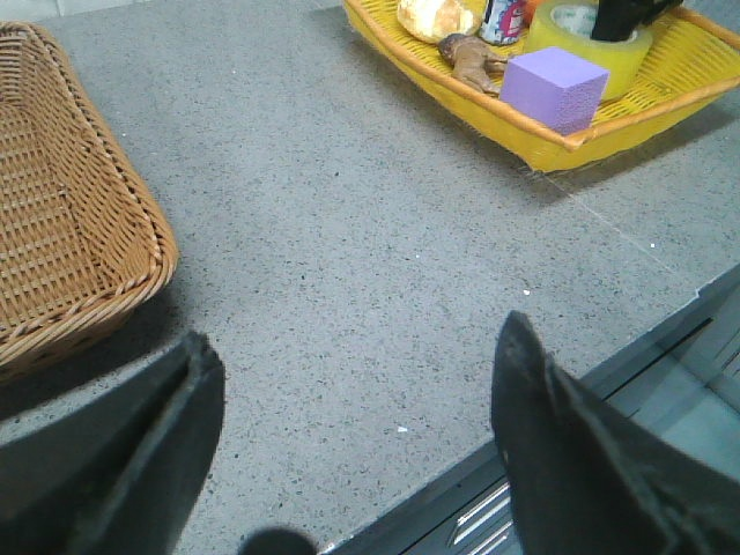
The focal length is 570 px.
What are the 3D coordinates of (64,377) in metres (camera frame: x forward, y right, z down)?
(0.329, -0.176, 0.072)

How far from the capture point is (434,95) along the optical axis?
503mm

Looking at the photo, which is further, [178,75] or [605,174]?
[178,75]

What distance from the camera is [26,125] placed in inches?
18.44

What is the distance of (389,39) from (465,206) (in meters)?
0.178

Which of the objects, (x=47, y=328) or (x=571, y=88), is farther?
(x=571, y=88)

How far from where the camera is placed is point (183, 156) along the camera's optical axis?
479 mm

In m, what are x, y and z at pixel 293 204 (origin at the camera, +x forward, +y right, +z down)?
(0.445, -0.061, -0.038)

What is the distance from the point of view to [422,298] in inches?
15.19

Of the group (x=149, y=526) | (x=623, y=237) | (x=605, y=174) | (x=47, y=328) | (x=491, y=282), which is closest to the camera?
(x=149, y=526)

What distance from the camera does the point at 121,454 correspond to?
0.076 meters

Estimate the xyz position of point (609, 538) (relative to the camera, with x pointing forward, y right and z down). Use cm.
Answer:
(7.5, 3.1, 3.8)

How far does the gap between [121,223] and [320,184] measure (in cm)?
16.3

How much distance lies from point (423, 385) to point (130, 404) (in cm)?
27.2

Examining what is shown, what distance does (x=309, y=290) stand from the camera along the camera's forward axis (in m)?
0.385

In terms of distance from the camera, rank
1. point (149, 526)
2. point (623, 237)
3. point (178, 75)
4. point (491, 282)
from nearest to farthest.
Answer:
point (149, 526), point (491, 282), point (623, 237), point (178, 75)

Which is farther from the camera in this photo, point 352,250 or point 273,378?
point 352,250

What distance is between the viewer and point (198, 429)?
0.318ft

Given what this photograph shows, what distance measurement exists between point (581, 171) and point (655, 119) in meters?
0.070

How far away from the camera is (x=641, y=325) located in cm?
38.0

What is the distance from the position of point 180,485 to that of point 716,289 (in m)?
0.440

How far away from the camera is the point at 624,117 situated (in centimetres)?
42.0

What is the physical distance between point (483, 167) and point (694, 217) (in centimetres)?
17.1
